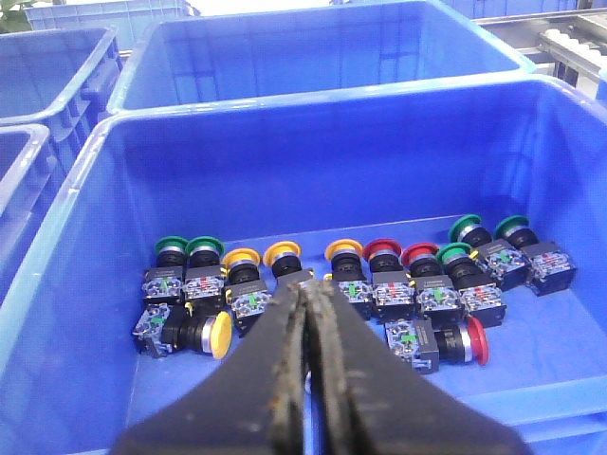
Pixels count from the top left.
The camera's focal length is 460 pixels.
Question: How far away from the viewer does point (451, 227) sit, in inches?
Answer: Approximately 19 in.

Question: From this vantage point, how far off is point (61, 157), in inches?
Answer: Approximately 17 in.

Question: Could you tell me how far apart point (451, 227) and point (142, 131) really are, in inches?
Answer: Approximately 13 in.

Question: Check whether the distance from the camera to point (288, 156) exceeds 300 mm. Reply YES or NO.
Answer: YES.

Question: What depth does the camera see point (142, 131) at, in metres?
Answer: Approximately 0.42 m.

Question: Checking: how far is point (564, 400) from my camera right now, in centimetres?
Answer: Approximately 20 cm.

